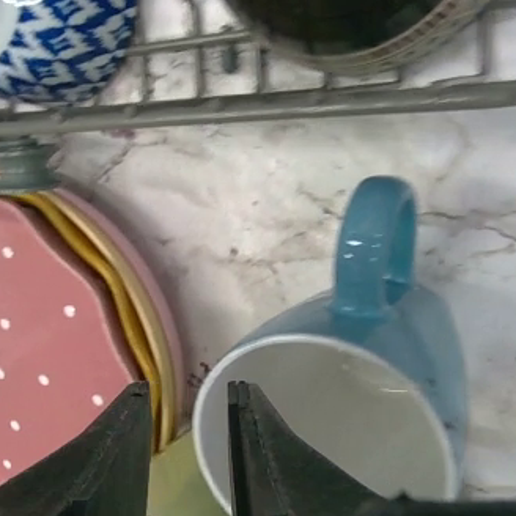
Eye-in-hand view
[request] If this photo were rotated 360 degrees, which side would the mug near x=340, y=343 be on, left or right?
[reply] right
[request] As a diptych made by cutting this image in two, which panel omits the mug, left or right?
[reply] left
